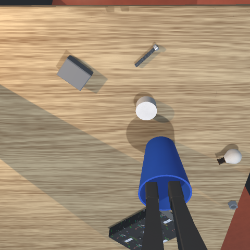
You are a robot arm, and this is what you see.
Let me know the depth of the block at pixel column 74, row 73. Report lengths in centimetres. Tell me briefly.
Looks like 34 cm.

How far does the nut at pixel column 233, row 205 lie from the point of view of this shot? Report lengths in centimetres. Tell me briefly.
Depth: 50 cm.

Give the 3D distance separating the block at pixel column 74, row 73 and the cup at pixel column 163, row 165. Report lengths in centimetres. Answer in a sentence.
They're about 20 cm apart.

what depth is the cap at pixel column 145, row 108 at
Report lengths in centimetres. Tell me briefly.
36 cm.

Need to know the nearer one: the book at pixel column 135, row 229 or the bulb at pixel column 230, row 157. Tell me briefly.
Should be the bulb.

How much distance separates the camera from the bolt at pixel column 147, row 55? Report lengths in centimetres. Answer in a sentence.
It's 33 cm away.

